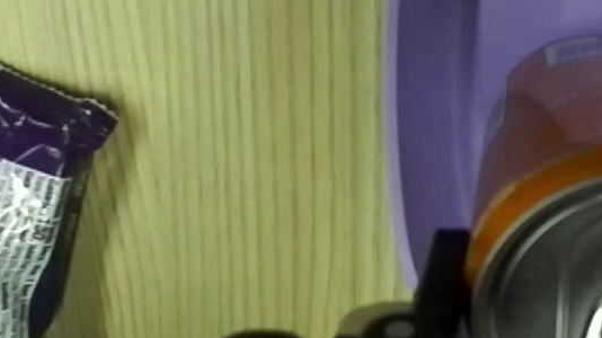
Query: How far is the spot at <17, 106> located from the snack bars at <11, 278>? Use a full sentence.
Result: Going straight from the spot at <17, 106> to the snack bars at <11, 278> covers 5.2 centimetres.
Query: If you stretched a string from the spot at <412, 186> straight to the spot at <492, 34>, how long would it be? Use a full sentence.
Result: The direct distance between the spot at <412, 186> and the spot at <492, 34> works out to 4.9 centimetres.
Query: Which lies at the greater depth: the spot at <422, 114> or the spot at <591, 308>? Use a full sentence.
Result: Of the spot at <422, 114> and the spot at <591, 308>, the more distant from the viewpoint is the spot at <422, 114>.
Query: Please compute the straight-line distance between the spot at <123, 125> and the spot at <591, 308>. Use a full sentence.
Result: distance from the spot at <123, 125> to the spot at <591, 308> is roughly 17.2 centimetres
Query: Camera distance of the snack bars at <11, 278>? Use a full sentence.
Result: The photo places the snack bars at <11, 278> at a depth of 26.7 centimetres.
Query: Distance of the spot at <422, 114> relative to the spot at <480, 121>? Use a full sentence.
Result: A string stretched from the spot at <480, 121> to the spot at <422, 114> would measure 1.9 centimetres.
